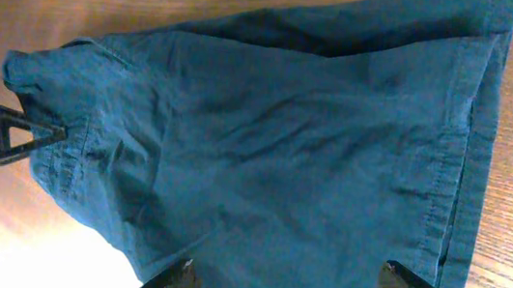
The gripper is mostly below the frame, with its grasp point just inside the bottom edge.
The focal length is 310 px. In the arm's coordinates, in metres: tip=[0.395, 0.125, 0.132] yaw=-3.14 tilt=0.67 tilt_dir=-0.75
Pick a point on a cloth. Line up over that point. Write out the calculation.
Cloth: pixel (273, 155)
Spot straight below the gripper: (388, 214)
Offset right in the image ≈ -0.087 m
Offset up in the image ≈ 0.041 m
Image right, in the arm's axes = (cos(yaw), sin(yaw)) = (cos(-3.14), sin(-3.14)) = (-1.000, -0.002)
Image up, in the arm's axes = (-sin(yaw), cos(yaw)) = (0.002, -1.000)
Move = offset right · image right + offset up · image up = -0.087 · (-1.000, -0.002) + 0.041 · (0.002, -1.000) = (0.087, -0.041) m
Target = tip + move = (0.395, 0.125) + (0.087, -0.041) = (0.482, 0.084) m
Distance to move = √(0.087² + (-0.041)²) = 0.096 m
Lined up before moving (within 0.02 m)? 0.096 ≥ 0.02, so no
